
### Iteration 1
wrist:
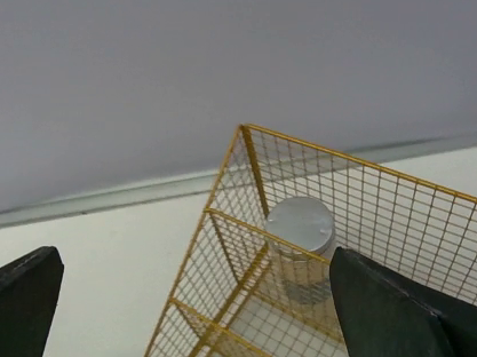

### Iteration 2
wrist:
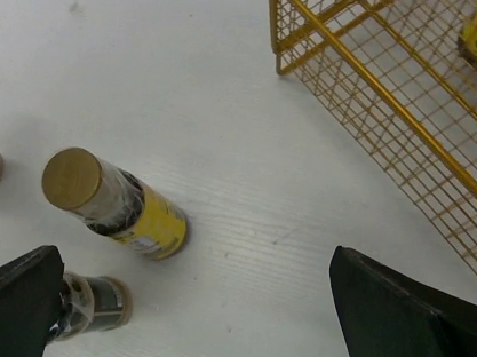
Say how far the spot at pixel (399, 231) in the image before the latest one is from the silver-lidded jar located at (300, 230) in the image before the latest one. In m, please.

roughly 0.237 metres

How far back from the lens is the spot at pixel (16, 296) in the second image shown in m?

I'd estimate 0.109 metres.

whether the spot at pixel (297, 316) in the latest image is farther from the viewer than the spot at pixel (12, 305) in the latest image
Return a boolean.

true

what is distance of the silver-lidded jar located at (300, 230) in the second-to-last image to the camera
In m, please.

The silver-lidded jar located at (300, 230) in the second-to-last image sits about 0.382 metres away.

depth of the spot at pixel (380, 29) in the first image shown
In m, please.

Looks like 0.521 metres.

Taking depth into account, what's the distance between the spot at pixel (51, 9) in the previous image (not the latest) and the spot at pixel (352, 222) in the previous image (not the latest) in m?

0.435 metres

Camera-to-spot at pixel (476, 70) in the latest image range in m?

Maybe 0.309 metres.

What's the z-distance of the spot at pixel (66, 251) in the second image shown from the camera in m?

About 0.335 metres from the camera.

